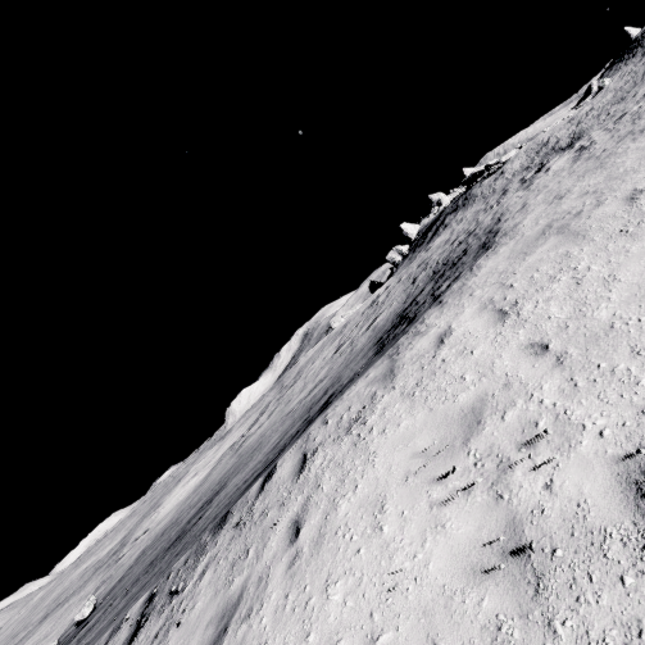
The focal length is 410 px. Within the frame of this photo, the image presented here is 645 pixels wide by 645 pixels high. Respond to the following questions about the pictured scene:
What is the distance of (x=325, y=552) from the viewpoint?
497cm

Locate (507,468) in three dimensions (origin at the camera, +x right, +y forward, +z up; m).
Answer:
(1.91, 4.17, -1.50)

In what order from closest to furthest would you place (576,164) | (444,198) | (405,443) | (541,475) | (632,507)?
(632,507) < (541,475) < (405,443) < (576,164) < (444,198)

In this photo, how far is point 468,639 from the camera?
3187 millimetres

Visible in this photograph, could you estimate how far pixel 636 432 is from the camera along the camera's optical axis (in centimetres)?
347

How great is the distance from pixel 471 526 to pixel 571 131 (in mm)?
26165

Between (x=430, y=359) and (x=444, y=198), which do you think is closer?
(x=430, y=359)

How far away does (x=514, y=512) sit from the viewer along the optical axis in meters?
3.74

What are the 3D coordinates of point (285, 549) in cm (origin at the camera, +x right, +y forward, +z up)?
(-48, 563, -303)

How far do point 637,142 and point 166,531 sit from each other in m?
19.6

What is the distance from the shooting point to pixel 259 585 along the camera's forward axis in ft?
18.0

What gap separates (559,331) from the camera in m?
5.32

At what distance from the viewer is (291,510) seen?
20.4 feet

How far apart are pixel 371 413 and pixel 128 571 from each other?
43.3ft

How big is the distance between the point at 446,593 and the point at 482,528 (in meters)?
0.64

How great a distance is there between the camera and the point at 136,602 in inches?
332

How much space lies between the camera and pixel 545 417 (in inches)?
172

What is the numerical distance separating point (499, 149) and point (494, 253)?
2881 inches

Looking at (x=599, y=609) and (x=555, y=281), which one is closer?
(x=599, y=609)

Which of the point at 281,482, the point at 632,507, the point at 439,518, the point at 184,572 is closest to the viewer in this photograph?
the point at 632,507

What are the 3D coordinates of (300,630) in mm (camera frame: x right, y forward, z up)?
(-208, 4391, -3191)

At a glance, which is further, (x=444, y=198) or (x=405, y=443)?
(x=444, y=198)

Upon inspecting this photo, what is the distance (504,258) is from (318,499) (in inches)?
254
